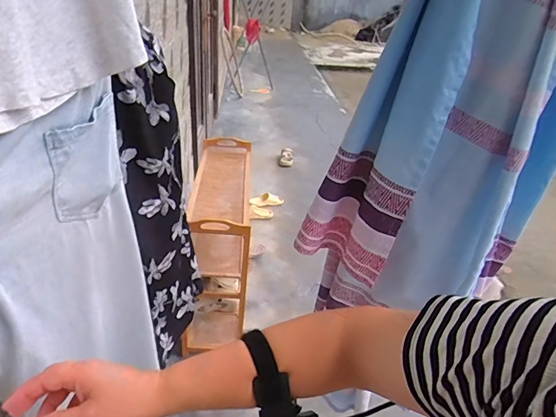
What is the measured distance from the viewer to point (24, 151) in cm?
39.8

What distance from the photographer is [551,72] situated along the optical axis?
1.639 ft

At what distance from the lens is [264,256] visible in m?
2.263

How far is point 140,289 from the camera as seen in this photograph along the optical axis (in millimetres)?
671

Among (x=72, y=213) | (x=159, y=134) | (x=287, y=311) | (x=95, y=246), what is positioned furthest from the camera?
(x=287, y=311)

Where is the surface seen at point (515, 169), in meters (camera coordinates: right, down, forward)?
(0.293, -0.048, 0.505)

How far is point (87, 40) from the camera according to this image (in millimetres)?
422

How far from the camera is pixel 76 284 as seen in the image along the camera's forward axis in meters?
0.529

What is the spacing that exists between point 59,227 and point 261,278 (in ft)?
5.560

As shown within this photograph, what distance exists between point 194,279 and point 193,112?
1.258 m

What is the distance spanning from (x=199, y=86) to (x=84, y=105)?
229.0cm

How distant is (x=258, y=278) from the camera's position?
2.126m

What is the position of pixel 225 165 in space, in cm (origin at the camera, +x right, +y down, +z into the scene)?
(-24.1, -19.5, 187.2)

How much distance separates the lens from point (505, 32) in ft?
1.624

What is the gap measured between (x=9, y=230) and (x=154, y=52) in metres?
0.515

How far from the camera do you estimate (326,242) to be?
720mm

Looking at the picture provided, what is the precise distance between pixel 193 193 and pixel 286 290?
0.762 m

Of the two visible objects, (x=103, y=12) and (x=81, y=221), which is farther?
(x=81, y=221)

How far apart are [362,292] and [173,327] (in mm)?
632

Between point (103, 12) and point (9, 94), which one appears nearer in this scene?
point (9, 94)

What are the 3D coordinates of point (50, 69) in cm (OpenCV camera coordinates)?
(-22.1, -13.5, 39.9)

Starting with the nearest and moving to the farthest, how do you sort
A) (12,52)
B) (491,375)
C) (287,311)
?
(491,375) < (12,52) < (287,311)

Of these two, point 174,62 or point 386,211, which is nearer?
point 386,211
